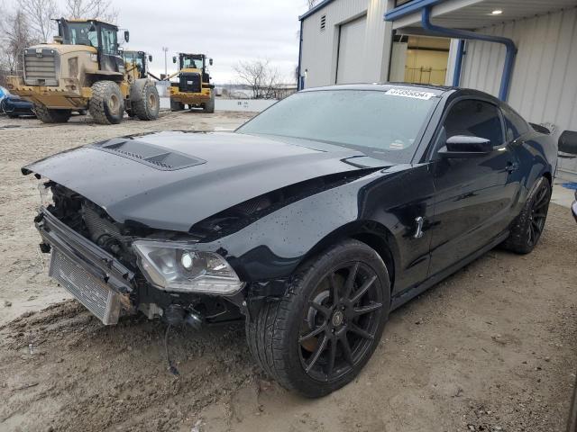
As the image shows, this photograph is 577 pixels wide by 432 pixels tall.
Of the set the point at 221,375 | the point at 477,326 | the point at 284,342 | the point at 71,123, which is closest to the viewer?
the point at 284,342

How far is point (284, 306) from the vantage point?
182 cm

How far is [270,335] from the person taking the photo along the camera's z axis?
183 cm

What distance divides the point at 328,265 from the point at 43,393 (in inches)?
58.3

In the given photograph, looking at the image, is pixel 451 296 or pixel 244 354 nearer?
pixel 244 354

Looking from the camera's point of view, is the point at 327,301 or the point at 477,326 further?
the point at 477,326

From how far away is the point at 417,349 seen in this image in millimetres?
2570

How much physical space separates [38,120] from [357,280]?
61.6ft

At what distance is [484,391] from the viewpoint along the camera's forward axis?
2232 millimetres

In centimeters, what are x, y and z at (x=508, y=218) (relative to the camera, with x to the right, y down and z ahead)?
(181, 2, 361)

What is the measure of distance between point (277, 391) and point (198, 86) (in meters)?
22.4

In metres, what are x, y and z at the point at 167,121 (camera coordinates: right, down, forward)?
(-4.91, -3.82, 17.77)

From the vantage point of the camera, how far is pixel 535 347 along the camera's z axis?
2652 millimetres

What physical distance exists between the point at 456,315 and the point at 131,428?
214cm

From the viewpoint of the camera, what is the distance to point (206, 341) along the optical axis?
252cm

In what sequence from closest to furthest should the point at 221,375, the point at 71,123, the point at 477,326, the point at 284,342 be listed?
the point at 284,342 → the point at 221,375 → the point at 477,326 → the point at 71,123

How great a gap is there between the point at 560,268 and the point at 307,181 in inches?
119

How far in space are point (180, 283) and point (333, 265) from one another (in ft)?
2.18

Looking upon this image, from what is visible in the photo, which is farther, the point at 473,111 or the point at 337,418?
the point at 473,111

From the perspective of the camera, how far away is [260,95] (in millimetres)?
39625

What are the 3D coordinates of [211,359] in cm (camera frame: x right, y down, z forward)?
(-42, 78, 237)

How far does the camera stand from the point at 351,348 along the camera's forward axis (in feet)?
7.43

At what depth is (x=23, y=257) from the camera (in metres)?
3.60
